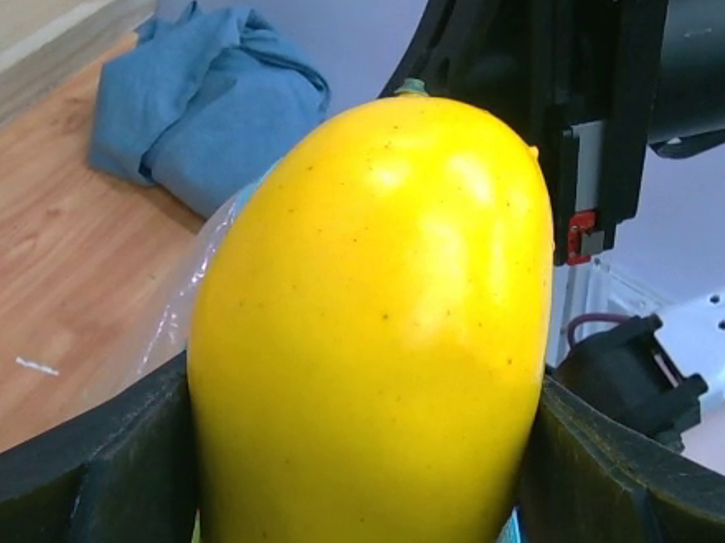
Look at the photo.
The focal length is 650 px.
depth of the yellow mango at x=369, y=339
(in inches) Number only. 3.8
